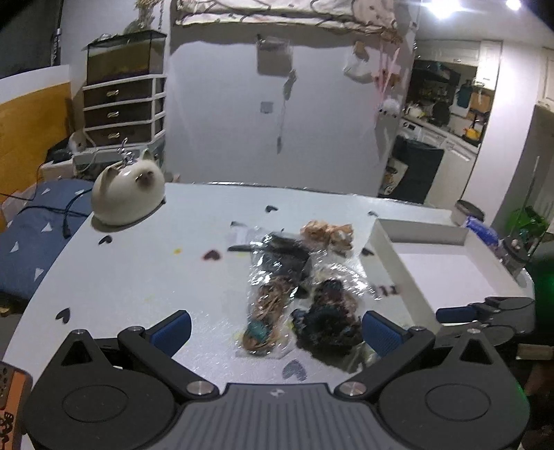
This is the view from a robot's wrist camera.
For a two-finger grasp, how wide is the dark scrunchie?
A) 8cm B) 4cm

A

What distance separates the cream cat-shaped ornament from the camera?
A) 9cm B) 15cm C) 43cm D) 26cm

C

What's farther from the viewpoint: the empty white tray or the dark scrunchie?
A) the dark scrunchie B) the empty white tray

B

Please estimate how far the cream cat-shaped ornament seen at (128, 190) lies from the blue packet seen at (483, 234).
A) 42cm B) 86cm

B

